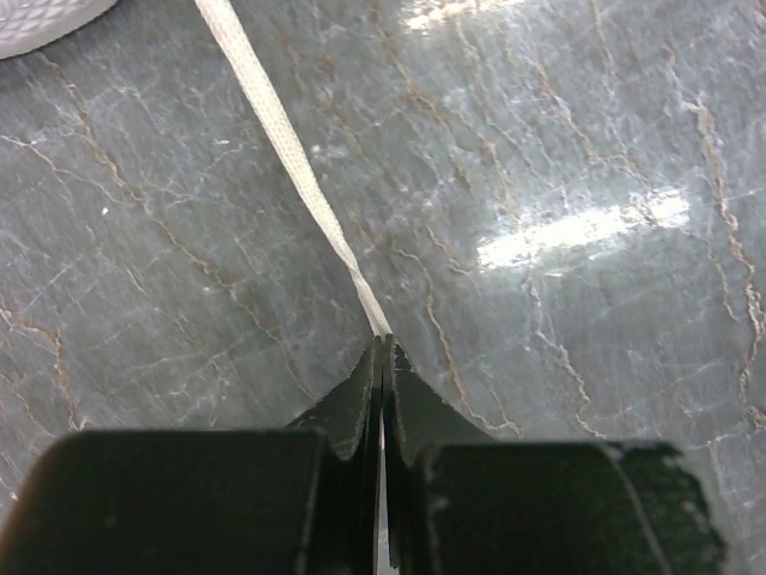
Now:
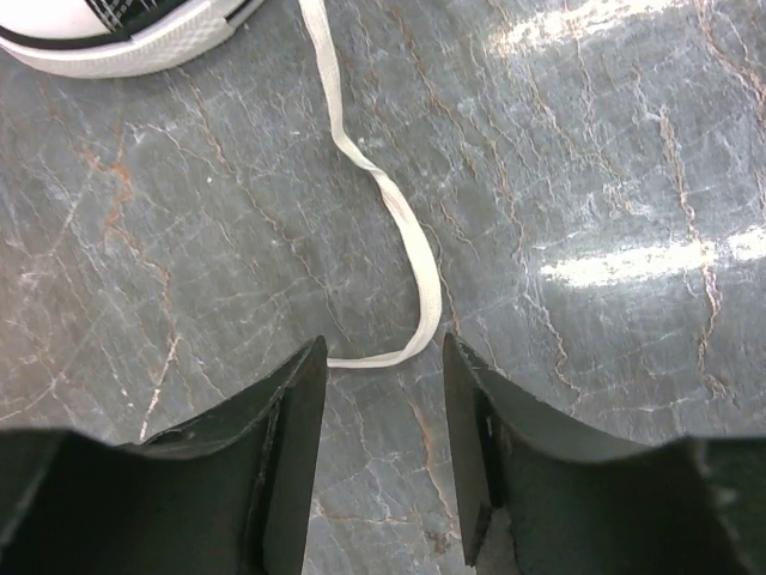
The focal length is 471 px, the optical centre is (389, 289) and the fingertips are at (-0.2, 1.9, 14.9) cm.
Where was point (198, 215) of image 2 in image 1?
[93, 259]
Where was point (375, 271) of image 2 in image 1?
[346, 317]
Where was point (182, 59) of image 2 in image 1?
[40, 40]
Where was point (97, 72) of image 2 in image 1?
out of view
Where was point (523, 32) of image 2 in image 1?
[526, 0]
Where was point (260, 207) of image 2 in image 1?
[182, 245]
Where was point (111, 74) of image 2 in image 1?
out of view
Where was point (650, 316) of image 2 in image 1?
[685, 347]
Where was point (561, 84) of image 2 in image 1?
[577, 67]
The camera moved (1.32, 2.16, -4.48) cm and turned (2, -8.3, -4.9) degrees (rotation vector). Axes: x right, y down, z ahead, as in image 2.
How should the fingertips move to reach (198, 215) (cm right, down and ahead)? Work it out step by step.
Same point in image 1: (93, 259)
Lens distortion: small
Without the rotation = (93, 259) rotated by (-2, 8.3, 4.9) degrees = (184, 257)
Shift in y = 257 − 215 = 42 px
Pixels from centre = 257 − 289 = -32 px
Depth = (focal length × move down − pixels from centre × move ahead) / shift = (471 × 2.16 − (-32) × (-4.48)) / 42 = (1017.36 − 143.36) / 42 = 874 / 42 = 20.8 cm
Right of the camera = (x − centre x) × depth / focal length = (198 − 389) × 20.8 / 471 = -8.4 cm
Down from the camera = (y − centre y) × depth / focal length = (215 − 289) × 20.8 / 471 = -3.3 cm
Offset = (right, down, depth) − fingertips = (-8.4, -3.3, 20.8) − (-0.2, 1.9, 14.9) = (-8.2, -5.2, 5.9) cm
Would the fingertips close on that exact spot? no
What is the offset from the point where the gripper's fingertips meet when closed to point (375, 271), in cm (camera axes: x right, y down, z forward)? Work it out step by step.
Same point in image 1: (346, 317)
Lens distortion: small
Without the rotation = (346, 317) rotated by (-2, 8.3, 4.9) degrees = (411, 333)
Shift in y = 333 − 271 = 62 px
Pixels from centre = 333 − 289 = 44 px
Depth = (focal length × move down − pixels from centre × move ahead) / shift = (471 × 2.16 − 44 × (-4.48)) / 62 = (1017.36 − (-197.12)) / 62 = 1214.48 / 62 = 19.6 cm
Right of the camera = (x − centre x) × depth / focal length = (375 − 389) × 19.6 / 471 = -0.6 cm
Down from the camera = (y − centre y) × depth / focal length = (271 − 289) × 19.6 / 471 = -0.7 cm
Offset = (right, down, depth) − fingertips = (-0.6, -0.7, 19.6) − (-0.2, 1.9, 14.9) = (-0.4, -2.6, 4.7) cm
Would the fingertips close on that exact spot? no
